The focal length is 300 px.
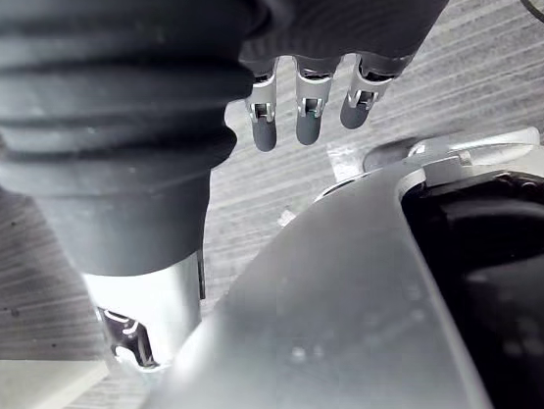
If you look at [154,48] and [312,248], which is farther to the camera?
[312,248]

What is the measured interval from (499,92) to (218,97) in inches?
25.00

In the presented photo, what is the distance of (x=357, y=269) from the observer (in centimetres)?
7.7

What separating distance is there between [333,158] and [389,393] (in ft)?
1.936

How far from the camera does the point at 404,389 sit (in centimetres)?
6.4

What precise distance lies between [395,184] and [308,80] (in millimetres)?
65

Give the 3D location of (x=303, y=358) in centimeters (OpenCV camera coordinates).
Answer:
(0.8, 3.9, 7.3)

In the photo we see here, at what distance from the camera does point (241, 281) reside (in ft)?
0.261

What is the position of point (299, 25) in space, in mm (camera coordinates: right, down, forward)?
(6, -42, 73)

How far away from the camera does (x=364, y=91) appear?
0.149 metres

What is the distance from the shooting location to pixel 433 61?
0.549 m

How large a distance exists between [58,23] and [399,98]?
0.625m

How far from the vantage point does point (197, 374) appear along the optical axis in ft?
0.191

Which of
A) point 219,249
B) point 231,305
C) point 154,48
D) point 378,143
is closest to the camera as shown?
point 154,48

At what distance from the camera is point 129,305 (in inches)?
2.88

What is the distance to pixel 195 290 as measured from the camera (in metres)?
0.071

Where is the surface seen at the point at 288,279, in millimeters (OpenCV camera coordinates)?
(4, 19, 75)

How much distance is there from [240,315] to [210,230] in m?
0.736

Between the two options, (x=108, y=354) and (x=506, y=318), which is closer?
(x=506, y=318)

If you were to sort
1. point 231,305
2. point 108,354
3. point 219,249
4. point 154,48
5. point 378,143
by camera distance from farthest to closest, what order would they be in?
1. point 108,354
2. point 219,249
3. point 378,143
4. point 231,305
5. point 154,48

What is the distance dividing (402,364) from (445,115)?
23.49 inches

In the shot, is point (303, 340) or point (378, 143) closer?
point (303, 340)

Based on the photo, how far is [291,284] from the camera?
74mm
